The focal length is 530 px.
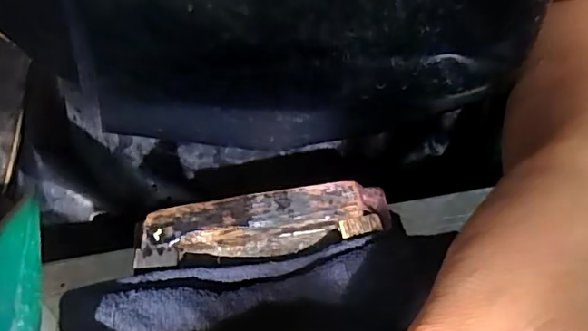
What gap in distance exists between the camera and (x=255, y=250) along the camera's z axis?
0.770 feet

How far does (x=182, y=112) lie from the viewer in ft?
0.856

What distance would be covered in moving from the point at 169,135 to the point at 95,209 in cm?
17.1

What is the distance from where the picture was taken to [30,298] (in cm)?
14.7

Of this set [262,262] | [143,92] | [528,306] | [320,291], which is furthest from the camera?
[143,92]

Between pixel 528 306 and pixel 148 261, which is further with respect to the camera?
pixel 148 261

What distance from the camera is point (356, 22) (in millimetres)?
216

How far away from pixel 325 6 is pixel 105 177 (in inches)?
10.14

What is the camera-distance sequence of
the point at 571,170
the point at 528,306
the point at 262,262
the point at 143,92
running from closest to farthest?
1. the point at 528,306
2. the point at 571,170
3. the point at 262,262
4. the point at 143,92

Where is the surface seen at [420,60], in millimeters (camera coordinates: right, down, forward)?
(58, -48, 234)

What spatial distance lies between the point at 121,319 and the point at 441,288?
115 mm

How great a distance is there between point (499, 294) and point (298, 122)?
15.7 centimetres

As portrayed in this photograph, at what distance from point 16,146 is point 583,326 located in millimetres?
752

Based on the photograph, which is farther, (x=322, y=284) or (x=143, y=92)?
(x=143, y=92)

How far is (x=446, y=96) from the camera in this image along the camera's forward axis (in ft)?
0.804

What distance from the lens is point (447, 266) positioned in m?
0.142

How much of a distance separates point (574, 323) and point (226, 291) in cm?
12.6

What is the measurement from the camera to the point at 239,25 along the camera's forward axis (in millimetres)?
217

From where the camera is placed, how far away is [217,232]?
0.224 m

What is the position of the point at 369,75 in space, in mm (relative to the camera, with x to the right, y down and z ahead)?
(36, -42, 242)

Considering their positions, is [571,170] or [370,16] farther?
[370,16]

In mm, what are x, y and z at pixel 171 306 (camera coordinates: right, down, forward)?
(-44, 51, 197)

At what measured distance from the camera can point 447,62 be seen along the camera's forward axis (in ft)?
0.764
